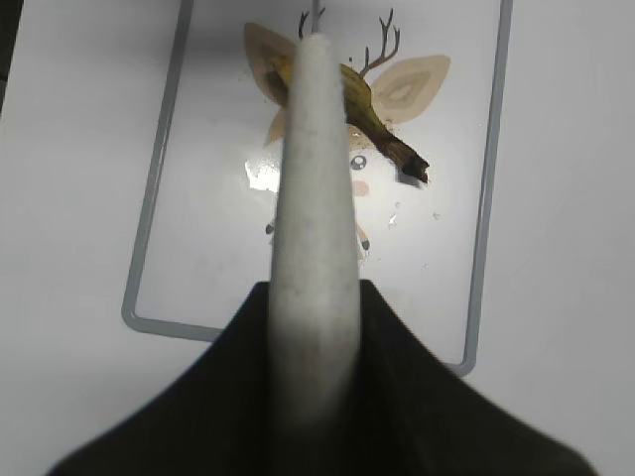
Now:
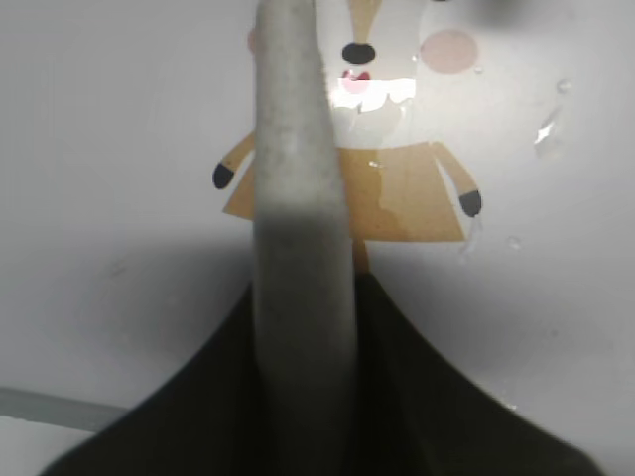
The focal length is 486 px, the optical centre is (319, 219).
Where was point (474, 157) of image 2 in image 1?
[367, 227]
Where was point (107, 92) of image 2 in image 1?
[221, 190]
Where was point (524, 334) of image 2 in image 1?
[383, 296]
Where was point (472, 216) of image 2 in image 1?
[366, 250]
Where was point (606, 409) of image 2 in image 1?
[413, 326]
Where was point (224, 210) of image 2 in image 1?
[267, 242]
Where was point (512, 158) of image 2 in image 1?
[380, 228]
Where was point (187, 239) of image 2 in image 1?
[249, 253]
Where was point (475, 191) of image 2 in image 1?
[367, 240]
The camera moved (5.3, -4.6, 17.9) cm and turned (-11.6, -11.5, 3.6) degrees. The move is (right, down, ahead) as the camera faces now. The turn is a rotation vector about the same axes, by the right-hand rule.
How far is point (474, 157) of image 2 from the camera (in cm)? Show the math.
Match in image 1: (367, 227)
Lens distortion: small
Without the rotation = (367, 227) rotated by (11.6, 11.5, -3.6) degrees = (468, 119)
Disparity in y = 119 − 157 = -38 px
Pixels from centre = 119 − 219 = -100 px
Depth = (focal length × move down − pixels from centre × move ahead) ÷ disparity = (486 × (-4.6) − (-100) × 17.9) ÷ (-38) = (-2235.6 − (-1790)) ÷ (-38) = -445.6 ÷ (-38) = 11.7 cm
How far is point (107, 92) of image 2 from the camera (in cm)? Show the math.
Match in image 1: (221, 190)
Lens distortion: small
Without the rotation = (221, 190) rotated by (11.6, 11.5, -3.6) degrees = (314, 93)
Disparity in x = 314 − 107 = 207 px
Pixels from centre = 314 − 319 = -5 px
Depth = (focal length × move right − pixels from centre × move ahead) ÷ disparity = (486 × 5.3 − (-5) × 17.9) ÷ 207 = (2575.8 − (-89.5)) ÷ 207 = 2665.3 ÷ 207 = 12.9 cm
